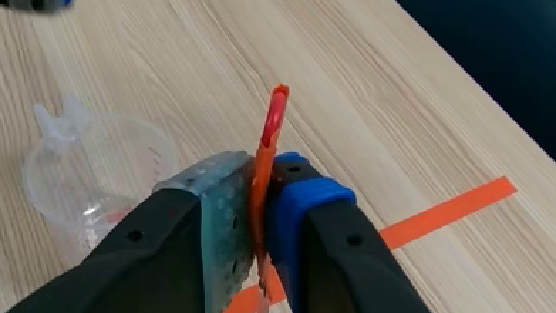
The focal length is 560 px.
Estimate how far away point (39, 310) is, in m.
0.068
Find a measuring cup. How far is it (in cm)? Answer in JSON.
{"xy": [94, 172], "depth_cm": 43.3}
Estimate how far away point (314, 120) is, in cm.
52.3
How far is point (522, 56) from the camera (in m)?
0.592
